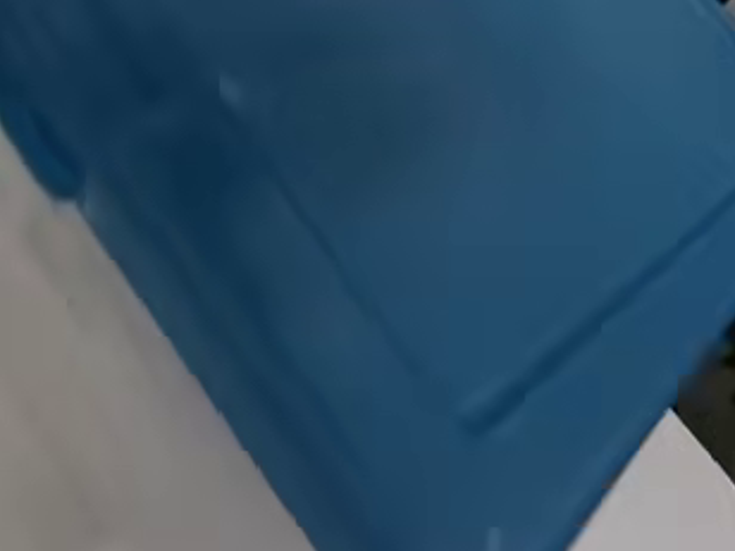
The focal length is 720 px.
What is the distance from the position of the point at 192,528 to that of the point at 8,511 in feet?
0.24

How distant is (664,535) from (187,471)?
1.071ft

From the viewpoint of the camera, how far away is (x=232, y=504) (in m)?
0.33

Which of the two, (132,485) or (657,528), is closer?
(132,485)

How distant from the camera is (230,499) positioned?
326 mm

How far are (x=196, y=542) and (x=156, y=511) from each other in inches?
0.86

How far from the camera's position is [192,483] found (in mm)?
321

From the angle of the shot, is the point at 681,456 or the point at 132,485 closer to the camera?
the point at 132,485

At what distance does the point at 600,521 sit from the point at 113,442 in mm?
299

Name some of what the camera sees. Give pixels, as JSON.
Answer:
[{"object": "blue lid", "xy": [442, 254]}]

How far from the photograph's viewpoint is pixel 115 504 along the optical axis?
300 millimetres

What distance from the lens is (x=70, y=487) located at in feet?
0.96

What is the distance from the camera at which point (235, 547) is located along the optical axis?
0.32 meters

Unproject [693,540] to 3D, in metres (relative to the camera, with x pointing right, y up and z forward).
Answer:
(0.220, -0.180, 0.490)

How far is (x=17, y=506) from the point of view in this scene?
28.1cm

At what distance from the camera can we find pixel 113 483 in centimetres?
30.3

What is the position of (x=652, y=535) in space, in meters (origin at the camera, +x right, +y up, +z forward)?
(0.185, -0.169, 0.471)
